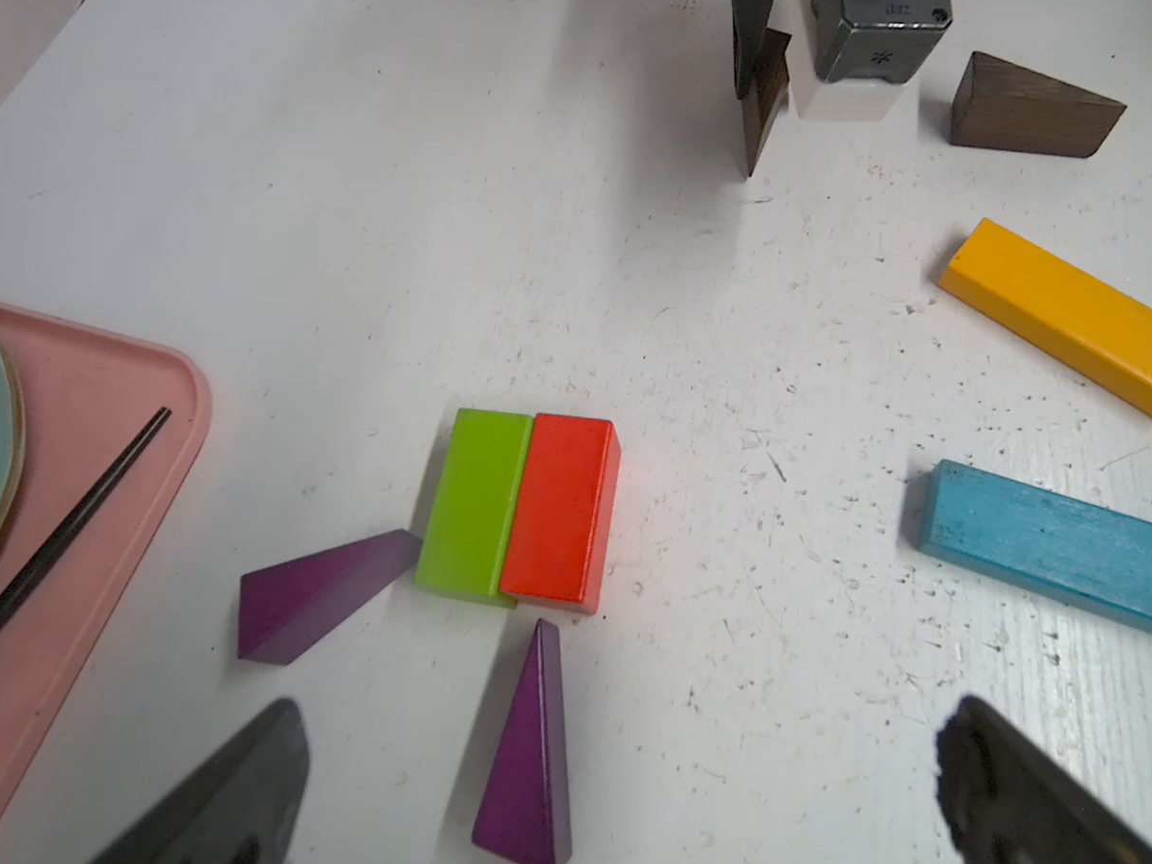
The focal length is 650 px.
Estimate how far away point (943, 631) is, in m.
0.217
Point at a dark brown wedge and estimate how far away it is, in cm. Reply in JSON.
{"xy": [761, 114], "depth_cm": 29.2}
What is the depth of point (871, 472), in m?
0.242
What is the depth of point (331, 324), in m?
0.302
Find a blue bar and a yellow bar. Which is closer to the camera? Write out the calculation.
Blue bar: pixel (1081, 559), depth ≈ 20.8 cm
Yellow bar: pixel (1081, 320), depth ≈ 24.2 cm
Compare the depths: 20.8 < 24.2
Closer to the camera: blue bar
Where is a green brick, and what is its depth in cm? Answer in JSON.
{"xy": [474, 501], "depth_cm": 22.5}
